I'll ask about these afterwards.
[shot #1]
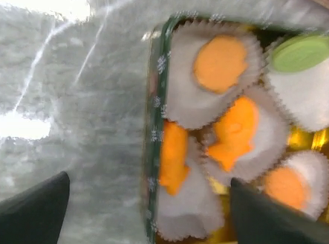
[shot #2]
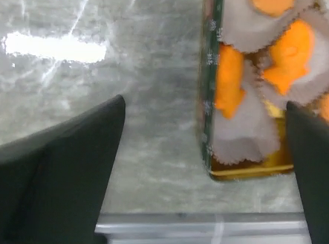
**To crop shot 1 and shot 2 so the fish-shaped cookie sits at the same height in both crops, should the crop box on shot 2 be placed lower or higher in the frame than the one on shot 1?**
higher

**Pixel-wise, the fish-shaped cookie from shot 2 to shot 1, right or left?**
left

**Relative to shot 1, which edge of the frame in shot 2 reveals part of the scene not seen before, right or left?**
left

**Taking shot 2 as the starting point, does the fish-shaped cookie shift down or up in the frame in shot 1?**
down

